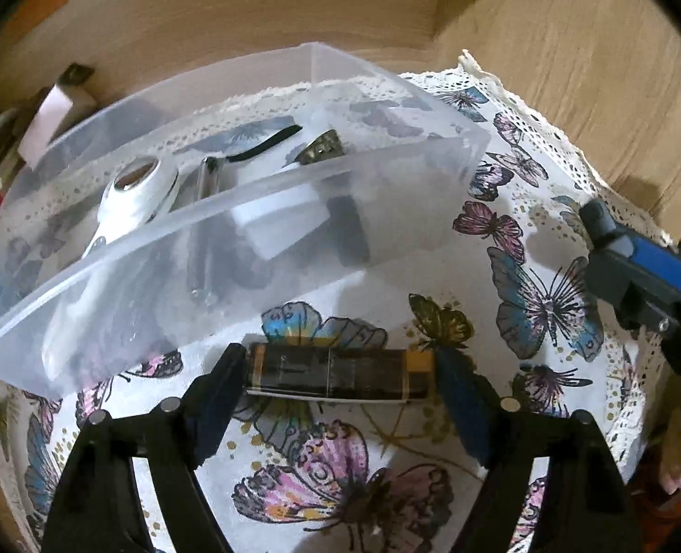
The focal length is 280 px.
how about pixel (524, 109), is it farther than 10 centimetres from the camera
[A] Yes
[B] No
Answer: A
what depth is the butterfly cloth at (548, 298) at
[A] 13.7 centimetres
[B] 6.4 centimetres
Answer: A
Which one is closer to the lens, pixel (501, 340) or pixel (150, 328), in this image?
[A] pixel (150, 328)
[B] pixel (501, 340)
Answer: A
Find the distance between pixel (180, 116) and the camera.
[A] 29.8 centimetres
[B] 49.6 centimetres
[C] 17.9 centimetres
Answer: C
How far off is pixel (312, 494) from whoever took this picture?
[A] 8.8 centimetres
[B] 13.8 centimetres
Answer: A
